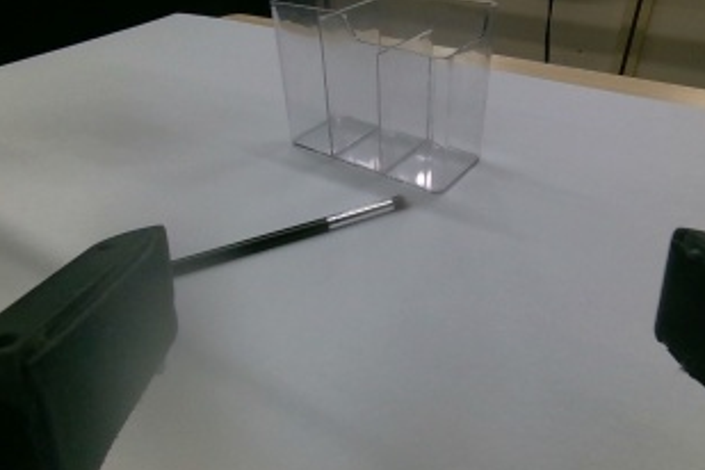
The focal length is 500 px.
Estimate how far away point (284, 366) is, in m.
0.203
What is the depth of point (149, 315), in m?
0.078
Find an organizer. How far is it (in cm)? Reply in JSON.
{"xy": [384, 49], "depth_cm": 26.9}
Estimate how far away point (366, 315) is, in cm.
22.4
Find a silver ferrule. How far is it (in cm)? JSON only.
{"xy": [384, 206], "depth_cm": 28.6}
